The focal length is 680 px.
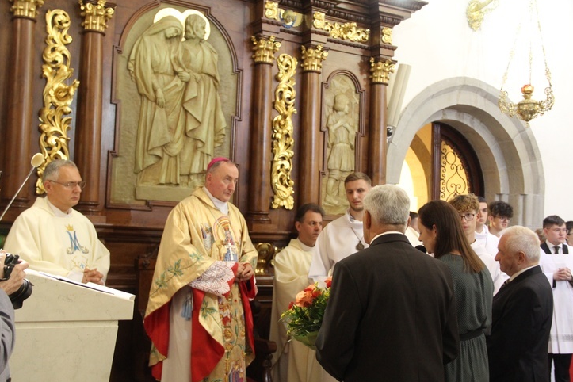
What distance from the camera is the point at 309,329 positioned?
334 centimetres

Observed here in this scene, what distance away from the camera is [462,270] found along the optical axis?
10.7 feet

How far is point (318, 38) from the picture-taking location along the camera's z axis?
633 centimetres

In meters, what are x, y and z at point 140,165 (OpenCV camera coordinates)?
(-1.19, -0.21, 5.51)

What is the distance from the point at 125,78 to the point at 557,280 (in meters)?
3.99

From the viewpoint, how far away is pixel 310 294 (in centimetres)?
341

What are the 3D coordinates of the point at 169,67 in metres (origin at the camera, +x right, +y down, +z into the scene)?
(-0.98, -1.04, 5.69)

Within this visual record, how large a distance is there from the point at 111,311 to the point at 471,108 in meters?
6.28

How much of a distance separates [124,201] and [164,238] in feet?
2.74

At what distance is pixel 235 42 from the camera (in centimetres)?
606

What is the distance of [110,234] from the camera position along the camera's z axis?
5283 mm

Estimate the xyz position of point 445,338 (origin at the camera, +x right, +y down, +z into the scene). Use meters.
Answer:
(0.69, 0.64, 2.95)

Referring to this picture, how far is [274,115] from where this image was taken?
20.4 feet

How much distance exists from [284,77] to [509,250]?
296 centimetres

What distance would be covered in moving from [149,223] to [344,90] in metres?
2.40

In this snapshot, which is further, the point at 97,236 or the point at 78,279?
the point at 97,236

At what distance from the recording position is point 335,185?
6549 mm

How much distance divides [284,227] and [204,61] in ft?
5.36

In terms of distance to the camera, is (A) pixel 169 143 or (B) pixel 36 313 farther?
(A) pixel 169 143

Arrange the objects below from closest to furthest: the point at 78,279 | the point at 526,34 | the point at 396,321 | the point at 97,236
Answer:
the point at 396,321 < the point at 78,279 < the point at 97,236 < the point at 526,34

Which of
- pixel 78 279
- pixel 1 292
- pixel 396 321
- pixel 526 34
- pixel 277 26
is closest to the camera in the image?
pixel 1 292

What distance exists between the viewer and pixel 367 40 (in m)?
6.81

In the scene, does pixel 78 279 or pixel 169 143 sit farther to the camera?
pixel 169 143
